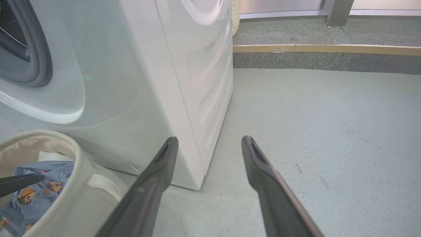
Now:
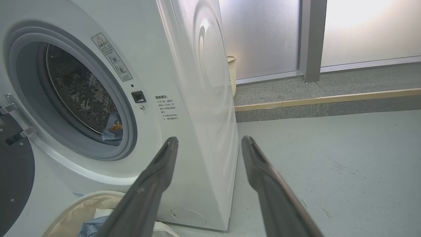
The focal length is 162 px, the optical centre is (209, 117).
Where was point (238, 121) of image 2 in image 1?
[236, 66]
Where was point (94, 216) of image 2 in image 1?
[38, 160]
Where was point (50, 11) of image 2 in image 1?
out of view
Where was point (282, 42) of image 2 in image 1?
out of view
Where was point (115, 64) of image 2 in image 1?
out of view
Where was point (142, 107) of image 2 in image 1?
out of view
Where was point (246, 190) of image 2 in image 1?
[231, 146]
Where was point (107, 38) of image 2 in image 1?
out of view
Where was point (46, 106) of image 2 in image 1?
out of view
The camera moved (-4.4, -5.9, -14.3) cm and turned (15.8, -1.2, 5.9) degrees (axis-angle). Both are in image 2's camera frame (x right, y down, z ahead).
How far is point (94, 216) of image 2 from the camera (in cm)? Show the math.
In image 1: (38, 160)
Lens distortion: too large to triangulate
Estimated depth ≈ 48.2 cm
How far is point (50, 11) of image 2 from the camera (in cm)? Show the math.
In image 1: out of view, so can't triangulate
Estimated depth ≈ 23.8 cm
